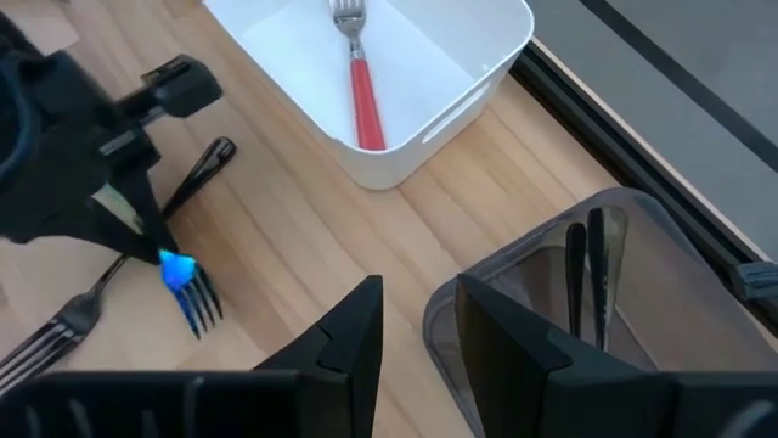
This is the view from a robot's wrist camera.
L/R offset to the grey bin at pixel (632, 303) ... right by 154 millimetres
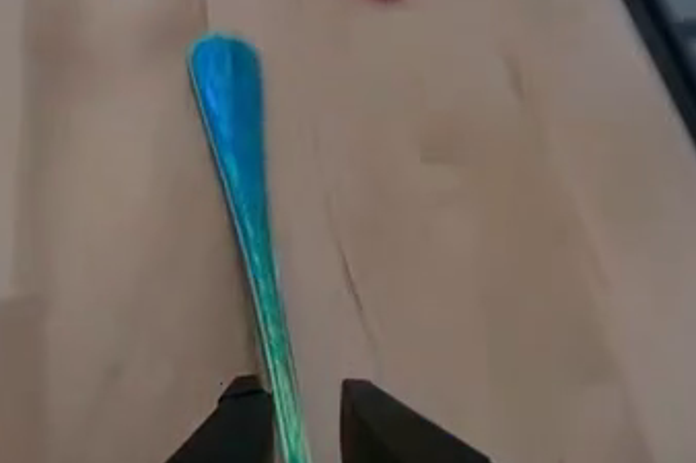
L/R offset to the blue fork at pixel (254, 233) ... left by 12 millimetres
